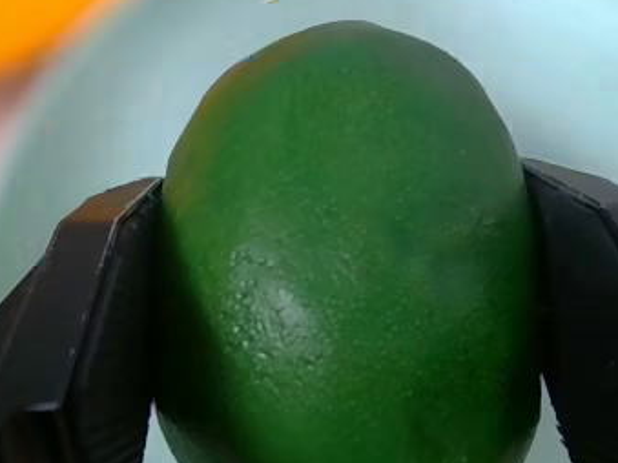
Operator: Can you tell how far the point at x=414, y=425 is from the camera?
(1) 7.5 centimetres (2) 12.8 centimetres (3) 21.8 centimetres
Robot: 1
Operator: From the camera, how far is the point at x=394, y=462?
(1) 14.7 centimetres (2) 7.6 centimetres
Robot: 2
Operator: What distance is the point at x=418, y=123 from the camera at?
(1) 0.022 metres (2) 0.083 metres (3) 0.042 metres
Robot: 2
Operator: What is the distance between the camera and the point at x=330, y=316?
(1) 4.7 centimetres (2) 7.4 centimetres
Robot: 2
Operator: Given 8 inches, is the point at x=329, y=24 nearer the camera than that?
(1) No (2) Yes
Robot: 2
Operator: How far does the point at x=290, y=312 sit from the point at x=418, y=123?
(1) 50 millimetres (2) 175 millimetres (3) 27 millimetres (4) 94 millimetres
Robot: 3
